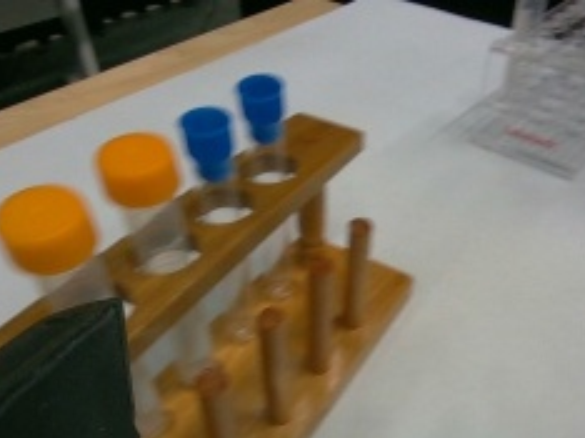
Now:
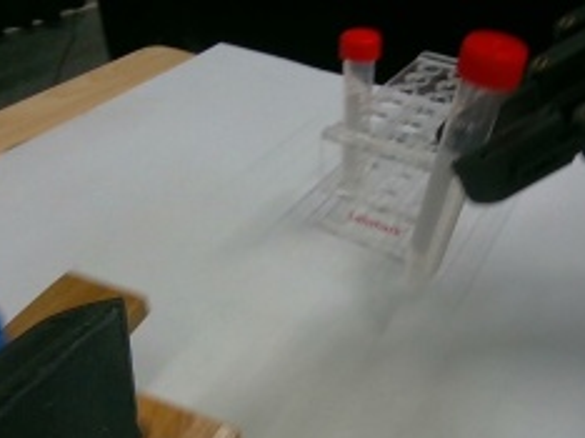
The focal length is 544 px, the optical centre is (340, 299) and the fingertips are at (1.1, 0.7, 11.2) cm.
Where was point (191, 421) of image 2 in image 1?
[375, 267]
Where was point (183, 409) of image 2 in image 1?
[368, 260]
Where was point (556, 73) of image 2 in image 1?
out of view
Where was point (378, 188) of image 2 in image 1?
[538, 102]
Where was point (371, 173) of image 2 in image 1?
[533, 87]
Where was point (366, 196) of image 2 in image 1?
[525, 110]
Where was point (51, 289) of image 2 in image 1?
[288, 121]
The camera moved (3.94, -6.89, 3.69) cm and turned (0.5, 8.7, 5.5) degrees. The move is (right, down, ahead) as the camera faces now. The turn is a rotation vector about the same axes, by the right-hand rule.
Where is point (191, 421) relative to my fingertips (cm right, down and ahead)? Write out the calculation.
In image 1: (375, 267)
Lens distortion: small
Corrected for the turn = (375, 267) rotated by (-0.5, -8.7, -5.5) degrees = (289, 272)
Parallax in y = 272 - 421 = -149 px
Pixels from centre = 272 - 299 = -27 px
Depth = (focal length × move down - pixels from centre × move ahead) / parallax = (544 × (-6.89) - (-27) × 3.69) / (-149) = (-3748.16 - (-99.63)) / (-149) = -3648.53 / (-149) = 24.5 cm
Right of the camera = (x - centre x) × depth / focal length = (191 - 340) × 24.5 / 544 = -6.7 cm
Down from the camera = (y - centre y) × depth / focal length = (421 - 299) × 24.5 / 544 = 5.5 cm
Offset = (right, down, depth) - fingertips = (-6.7, 5.5, 24.5) - (1.1, 0.7, 11.2) = (-7.8, 4.8, 13.3) cm
Between the fingers? no
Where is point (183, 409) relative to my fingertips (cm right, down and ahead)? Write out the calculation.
In image 1: (368, 260)
Lens distortion: small
Corrected for the turn = (368, 260) rotated by (-0.5, -8.7, -5.5) degrees = (282, 266)
Parallax in y = 266 - 409 = -143 px
Pixels from centre = 266 - 299 = -33 px
Depth = (focal length × move down - pixels from centre × move ahead) / parallax = (544 × (-6.89) - (-33) × 3.69) / (-143) = (-3748.16 - (-121.77)) / (-143) = -3626.39 / (-143) = 25.4 cm
Right of the camera = (x - centre x) × depth / focal length = (183 - 340) × 25.4 / 544 = -7.3 cm
Down from the camera = (y - centre y) × depth / focal length = (409 - 299) × 25.4 / 544 = 5.1 cm
Offset = (right, down, depth) - fingertips = (-7.3, 5.1, 25.4) - (1.1, 0.7, 11.2) = (-8.4, 4.4, 14.2) cm
Between the fingers? no
